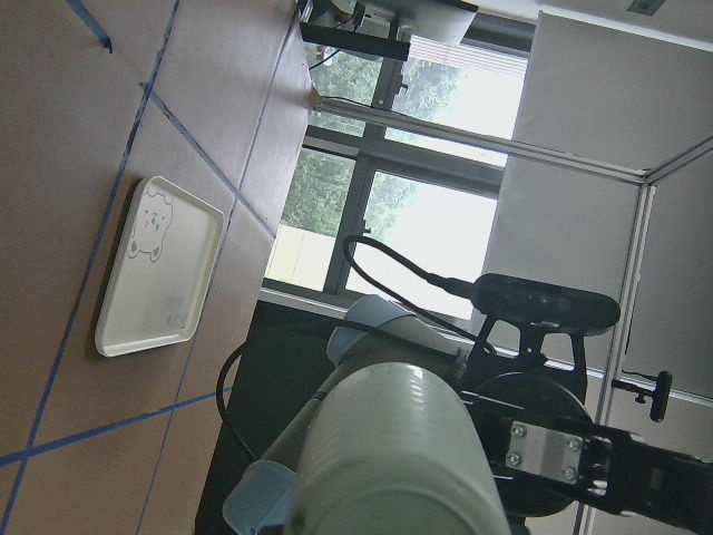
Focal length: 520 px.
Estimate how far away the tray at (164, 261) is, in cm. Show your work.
Physical size: about 22.2 cm
Edge pixels: (140, 349), (183, 191)
Size in the image = sqrt((183 - 140)^2 + (349 - 191)^2) = 164 px
Depth = focal length * physical size / size in the image = 520 * 22.2 / 164 = 70.4 cm
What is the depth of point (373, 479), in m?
0.122
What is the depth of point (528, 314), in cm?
33.4
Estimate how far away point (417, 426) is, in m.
0.141
